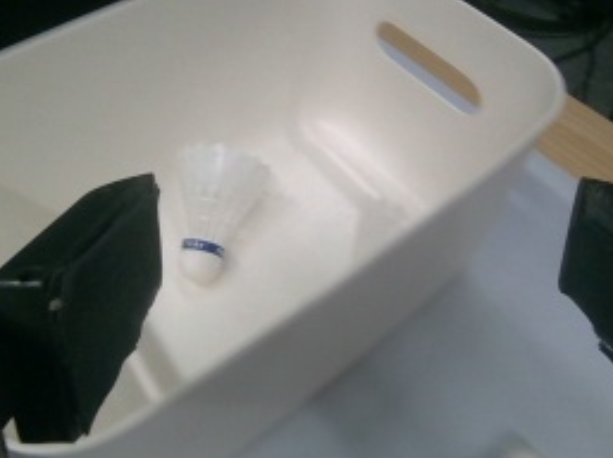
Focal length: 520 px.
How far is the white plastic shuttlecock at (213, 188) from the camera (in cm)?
36.5
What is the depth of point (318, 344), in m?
0.206
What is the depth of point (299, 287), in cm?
32.2
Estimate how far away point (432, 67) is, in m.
0.472
